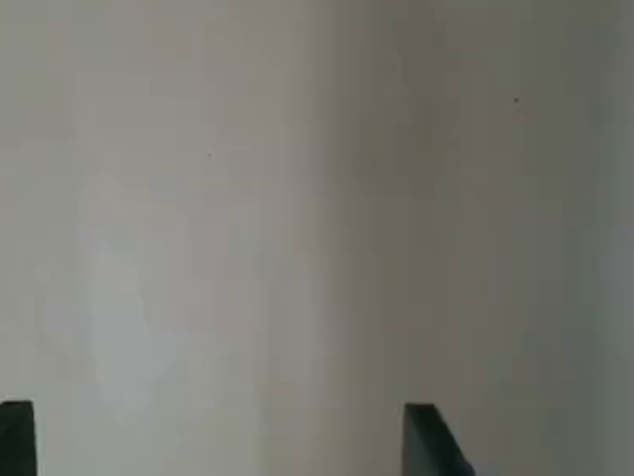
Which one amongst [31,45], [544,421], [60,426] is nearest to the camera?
[31,45]

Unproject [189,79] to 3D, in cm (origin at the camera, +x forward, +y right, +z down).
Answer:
(58.7, -12.3, -15.2)

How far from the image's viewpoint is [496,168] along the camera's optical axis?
0.624 metres

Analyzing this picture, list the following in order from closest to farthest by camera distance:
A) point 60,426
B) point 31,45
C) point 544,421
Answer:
point 31,45
point 60,426
point 544,421

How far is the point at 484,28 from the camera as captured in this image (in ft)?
1.996

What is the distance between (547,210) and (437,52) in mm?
188

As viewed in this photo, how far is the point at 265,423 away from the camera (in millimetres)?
630

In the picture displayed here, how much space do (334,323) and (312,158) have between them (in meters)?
0.163

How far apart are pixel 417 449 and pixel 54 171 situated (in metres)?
0.542

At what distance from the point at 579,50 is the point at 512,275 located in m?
0.226

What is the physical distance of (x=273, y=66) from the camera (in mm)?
594

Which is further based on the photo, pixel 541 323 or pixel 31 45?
pixel 541 323

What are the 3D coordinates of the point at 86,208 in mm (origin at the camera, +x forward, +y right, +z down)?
(591, -225, -28)

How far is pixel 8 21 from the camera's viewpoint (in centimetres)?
56.5

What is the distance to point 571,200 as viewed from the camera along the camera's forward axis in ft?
2.080

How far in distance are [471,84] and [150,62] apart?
31.0cm

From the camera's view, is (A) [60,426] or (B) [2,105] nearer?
(B) [2,105]

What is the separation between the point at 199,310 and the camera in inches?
24.10

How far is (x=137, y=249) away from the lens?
23.62 inches

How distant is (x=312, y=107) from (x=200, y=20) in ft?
0.444

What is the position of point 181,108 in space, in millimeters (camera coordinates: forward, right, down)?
(590, -131, -125)

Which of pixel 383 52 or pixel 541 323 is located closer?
pixel 383 52

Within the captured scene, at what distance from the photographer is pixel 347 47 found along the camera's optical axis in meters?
0.598
